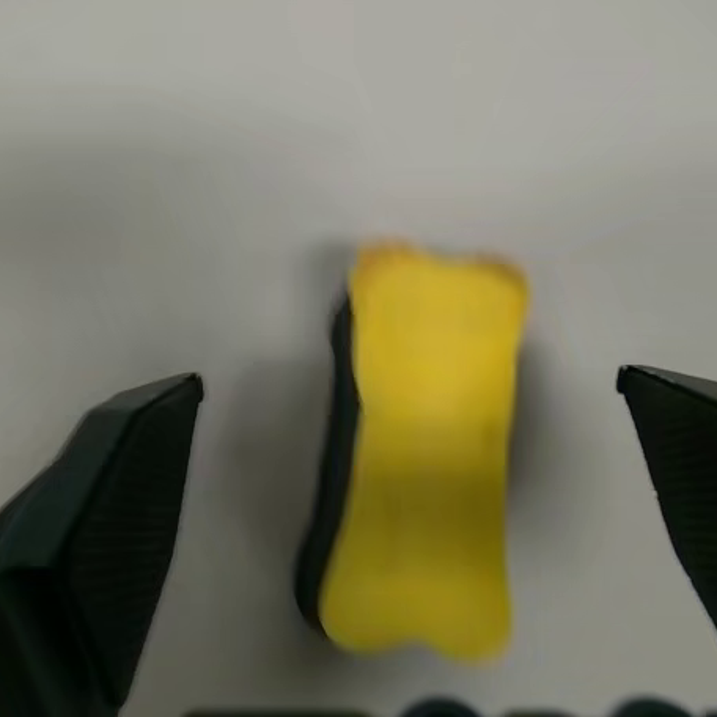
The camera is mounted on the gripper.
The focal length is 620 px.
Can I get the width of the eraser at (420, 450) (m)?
0.037 meters
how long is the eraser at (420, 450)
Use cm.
7.7 centimeters
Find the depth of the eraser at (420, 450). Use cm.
11.9 centimeters
